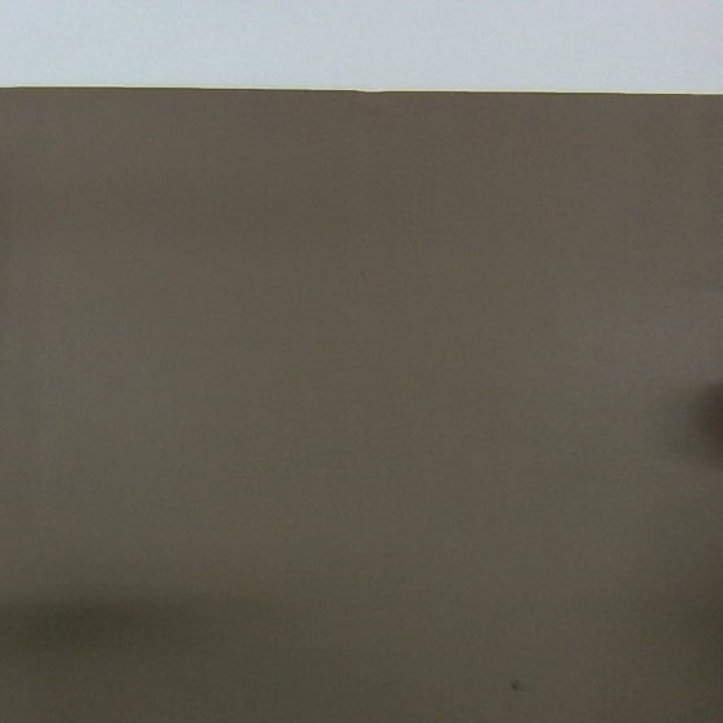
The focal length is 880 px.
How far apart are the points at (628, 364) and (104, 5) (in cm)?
65.3
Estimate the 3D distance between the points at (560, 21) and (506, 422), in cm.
42.7
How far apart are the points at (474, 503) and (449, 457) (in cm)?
5.1
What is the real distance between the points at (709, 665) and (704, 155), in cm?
50.7
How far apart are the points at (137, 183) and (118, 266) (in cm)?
8.8
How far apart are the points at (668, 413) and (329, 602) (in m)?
0.38
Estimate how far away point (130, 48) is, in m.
0.91
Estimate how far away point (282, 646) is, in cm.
84.3
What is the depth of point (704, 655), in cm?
84.1
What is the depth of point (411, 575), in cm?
84.5
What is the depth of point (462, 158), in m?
0.89
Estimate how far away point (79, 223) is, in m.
0.89
